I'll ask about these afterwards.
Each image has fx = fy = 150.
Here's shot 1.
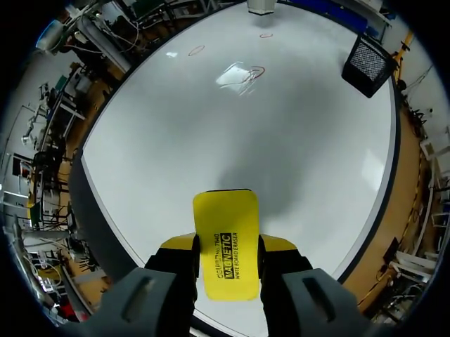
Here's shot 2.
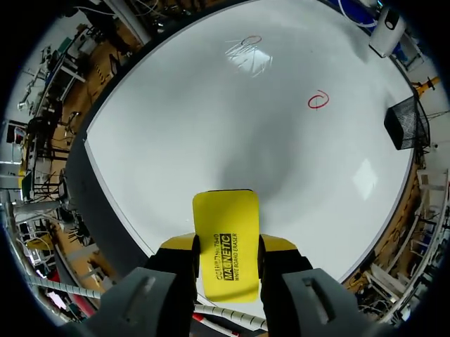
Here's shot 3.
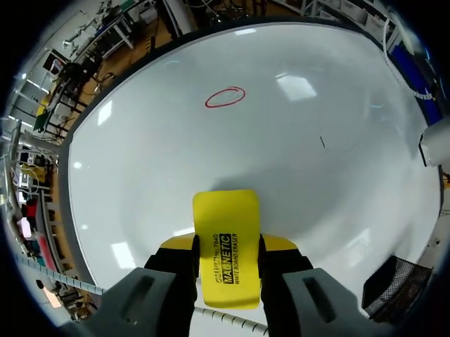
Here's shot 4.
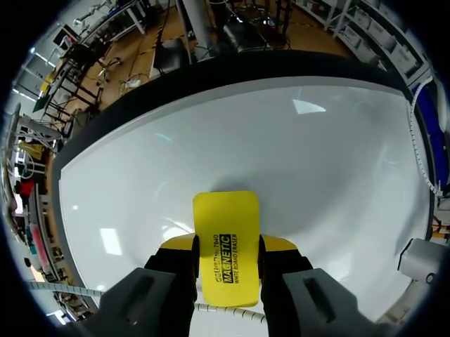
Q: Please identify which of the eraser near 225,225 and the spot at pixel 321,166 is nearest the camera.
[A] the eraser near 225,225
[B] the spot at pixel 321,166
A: [A] the eraser near 225,225
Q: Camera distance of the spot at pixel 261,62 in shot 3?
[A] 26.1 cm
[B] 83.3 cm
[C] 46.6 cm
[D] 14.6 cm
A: [D] 14.6 cm
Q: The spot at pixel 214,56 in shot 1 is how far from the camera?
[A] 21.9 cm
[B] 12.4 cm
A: [A] 21.9 cm
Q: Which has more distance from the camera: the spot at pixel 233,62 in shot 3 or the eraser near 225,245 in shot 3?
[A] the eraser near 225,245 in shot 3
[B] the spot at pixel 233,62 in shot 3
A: [B] the spot at pixel 233,62 in shot 3
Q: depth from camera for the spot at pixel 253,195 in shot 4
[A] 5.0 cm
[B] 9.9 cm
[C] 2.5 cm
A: [B] 9.9 cm
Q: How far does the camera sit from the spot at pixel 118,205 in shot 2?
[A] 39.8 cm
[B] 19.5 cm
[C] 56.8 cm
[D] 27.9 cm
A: [B] 19.5 cm
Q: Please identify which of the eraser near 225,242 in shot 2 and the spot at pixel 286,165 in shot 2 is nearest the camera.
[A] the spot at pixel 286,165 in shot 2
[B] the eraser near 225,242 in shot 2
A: [B] the eraser near 225,242 in shot 2
